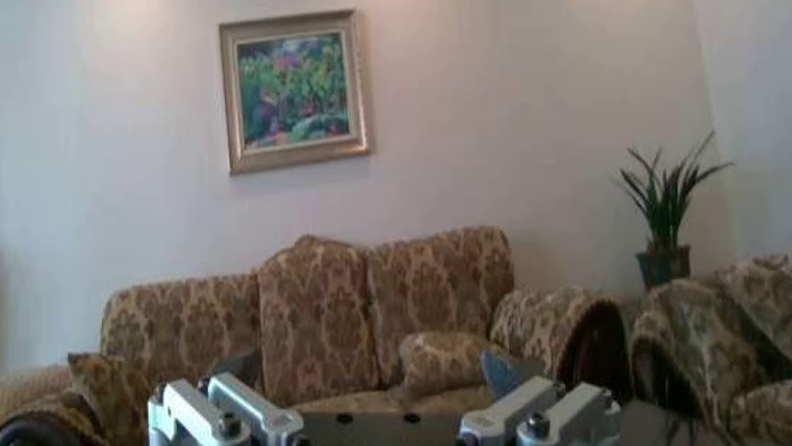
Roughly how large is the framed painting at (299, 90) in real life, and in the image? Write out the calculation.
Actual size: about 76.9 cm
Edge pixels: (225, 99), (361, 84)
Size in pixels = sqrt((361 - 225)^2 + (99 - 84)^2) = 137 px
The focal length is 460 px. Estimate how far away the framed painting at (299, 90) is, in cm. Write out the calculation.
Depth = focal length * actual size / size in pixels = 460 * 76.9 / 137 = 258.2 cm
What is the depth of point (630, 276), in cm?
259.9
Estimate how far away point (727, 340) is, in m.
1.326
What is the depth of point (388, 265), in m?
2.279
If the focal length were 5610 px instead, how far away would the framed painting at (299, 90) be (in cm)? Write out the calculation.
Depth = focal length * actual size / size in pixels = 5610 * 76.9 / 137 = 3149.0 cm
